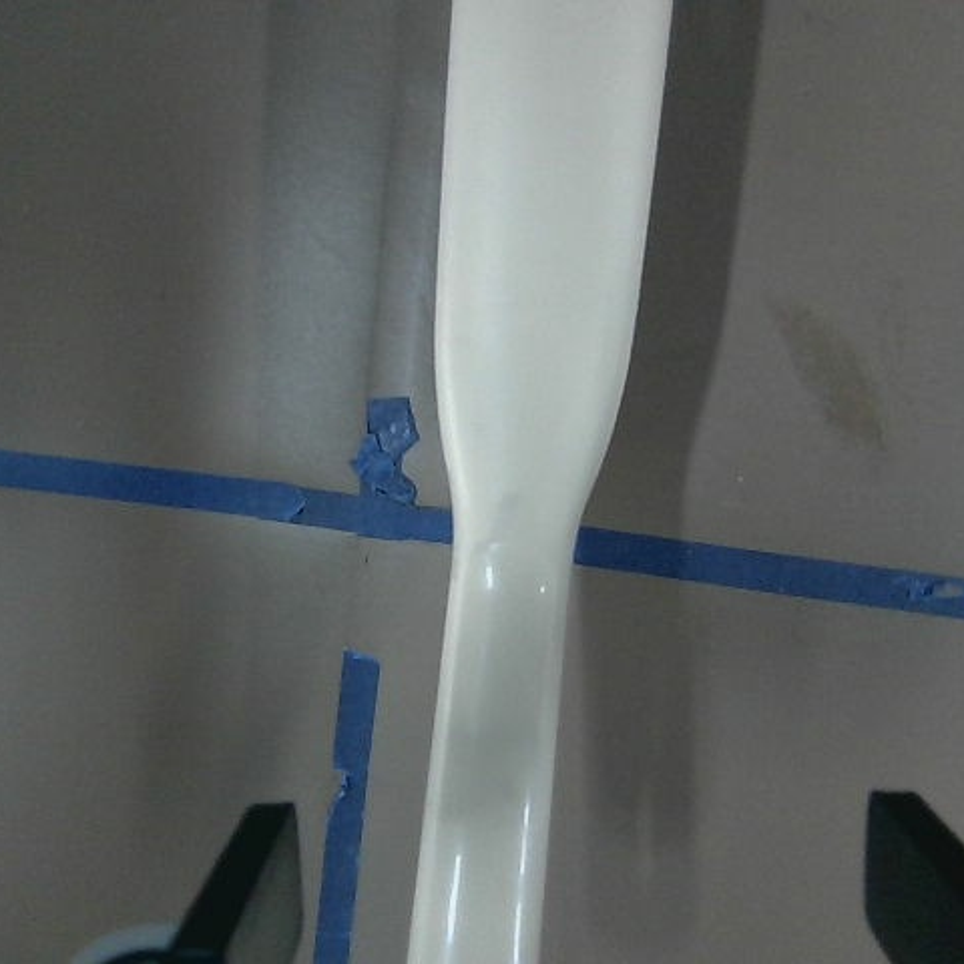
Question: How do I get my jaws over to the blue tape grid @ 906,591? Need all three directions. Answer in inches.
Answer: Shift 3.3 inches to the right, 1.0 inches up and 2.6 inches forward.

